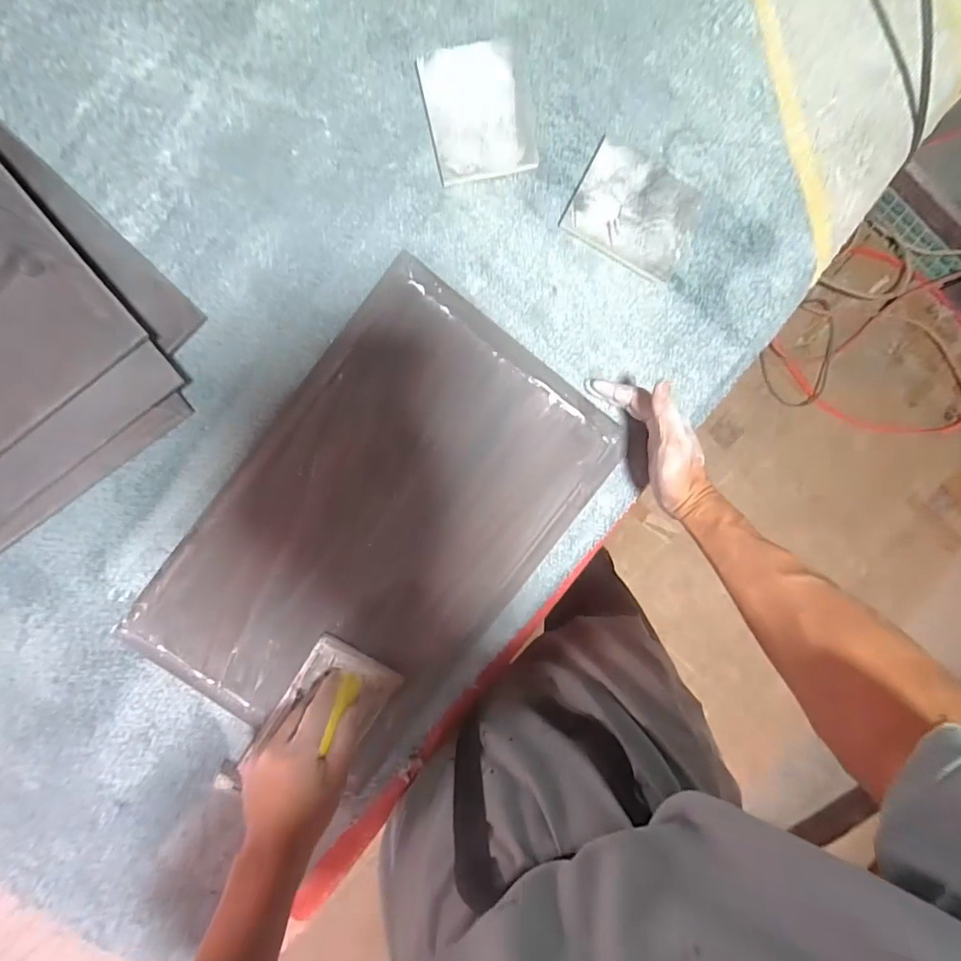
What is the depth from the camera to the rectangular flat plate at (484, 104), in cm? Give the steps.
Opposite edges: (463, 44), (493, 179)
True size across the view ≈ 13.7 cm
Size in pixels = sqrt((493 - 463)^2 + (179 - 44)^2) = 138 px
Focal length ≈ 490 px
Distance from the camera = focal length * true size / size in pixels = 490 * 13.7 / 138 = 48.6 cm
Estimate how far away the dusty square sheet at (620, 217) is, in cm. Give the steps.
Opposite edges: (579, 182), (689, 239)
True size across the view ≈ 12.7 cm
Size in pixels = sqrt((689 - 579)^2 + (239 - 182)^2) = 124 px
Distance from the camera = focal length * true size / size in pixels = 490 * 12.7 / 124 = 50.2 cm
